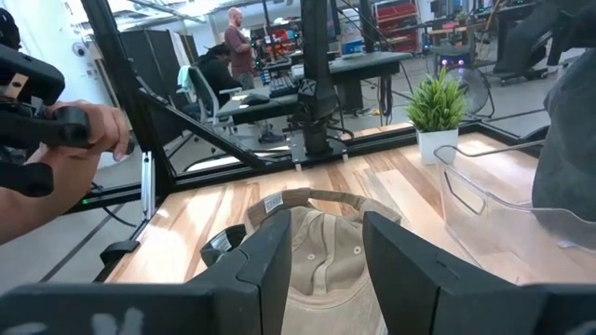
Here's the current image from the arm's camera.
Prompt: Which sits further from the lens, the point at (245, 79) or the point at (349, 192)?
Response: The point at (245, 79)

Prompt: Which sits further from the lens, the point at (450, 302) or the point at (462, 42)?
Response: The point at (462, 42)

Prompt: Which sits further from the lens, the point at (351, 245) or the point at (367, 20)?
Response: The point at (367, 20)

Prompt: Taking depth into account, what's the distance between the point at (351, 245) and the point at (450, 302)?
Response: 292mm

